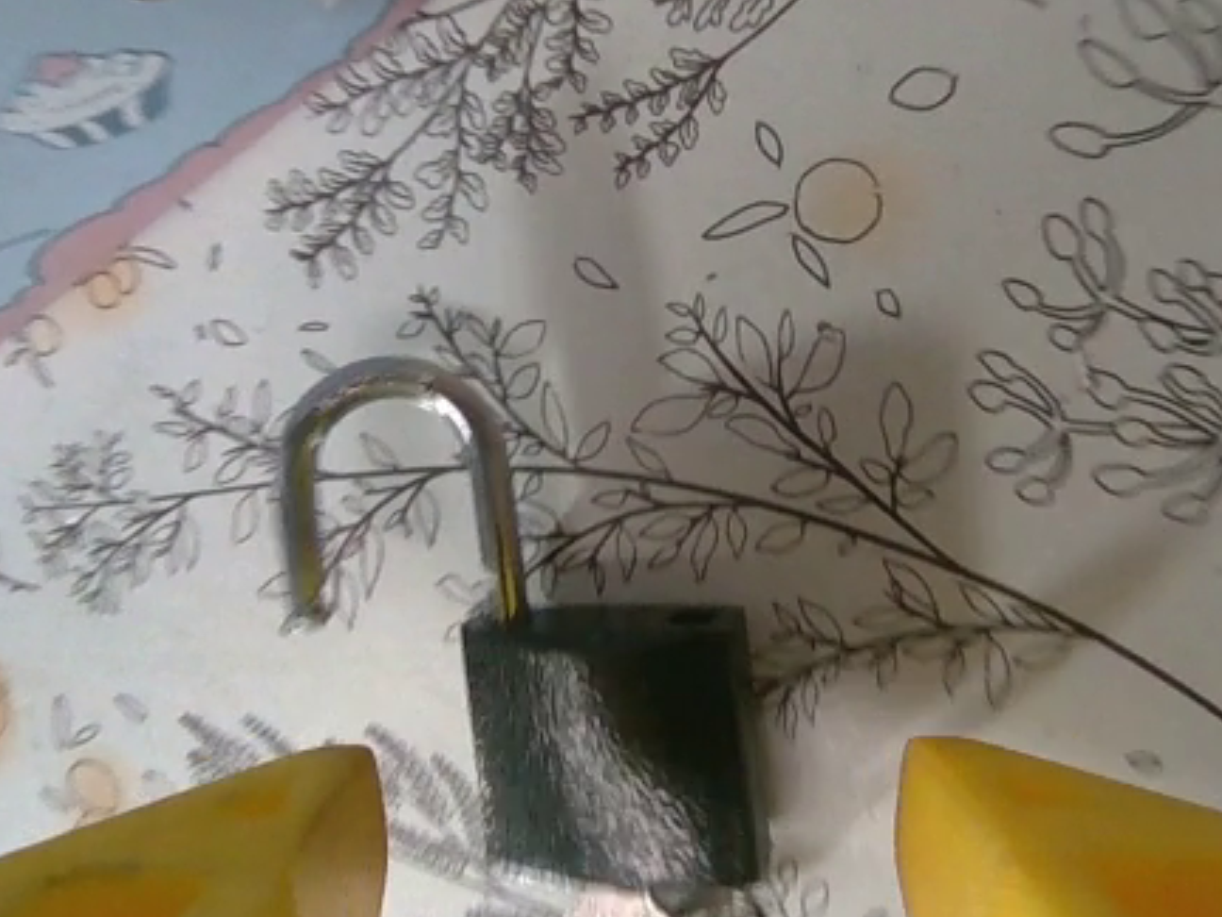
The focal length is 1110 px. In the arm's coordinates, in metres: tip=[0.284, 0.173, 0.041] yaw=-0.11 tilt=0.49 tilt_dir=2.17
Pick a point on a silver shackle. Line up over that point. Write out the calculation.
Silver shackle: pixel (377, 377)
Where the gripper would land: (707, 706)
Offset right in the picture ≈ -0.043 m
Offset up in the picture ≈ 0.032 m
Picture right, in the arm's axes = (cos(yaw), sin(yaw)) = (cos(-0.11), sin(-0.11)) = (0.994, -0.110)
Picture up, in the arm's axes = (-sin(yaw), cos(yaw)) = (0.110, 0.994)
Move = offset right · picture right + offset up · picture up = -0.043 · (0.994, -0.110) + 0.032 · (0.110, 0.994) = (-0.039, 0.037) m
Target = tip + move = (0.284, 0.173) + (-0.039, 0.037) = (0.245, 0.210) m
Length of the move = √((-0.039)² + 0.037²) = 0.054 m
Lined up before the move (within 0.02 m)? 0.054 ≥ 0.02, so no
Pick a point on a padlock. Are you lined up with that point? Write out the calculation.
Padlock: pixel (609, 708)
Where the gripper would land: (707, 706)
Offset right in the picture ≈ -0.011 m
Offset up in the picture ≈ -0.001 m
Picture right, in the arm's axes = (cos(yaw), sin(yaw)) = (cos(-0.11), sin(-0.11)) = (0.994, -0.110)
Picture up, in the arm's axes = (-sin(yaw), cos(yaw)) = (0.110, 0.994)
Move = offset right · picture right + offset up · picture up = -0.011 · (0.994, -0.110) + (-0.001) · (0.110, 0.994) = (-0.011, 0.000) m
Target = tip + move = (0.284, 0.173) + (-0.011, 0.000) = (0.273, 0.173) m
Length of the move = √((-0.011)² + 0.000²) = 0.011 m
Lined up (within 0.02 m)? 0.011 < 0.02, so yes
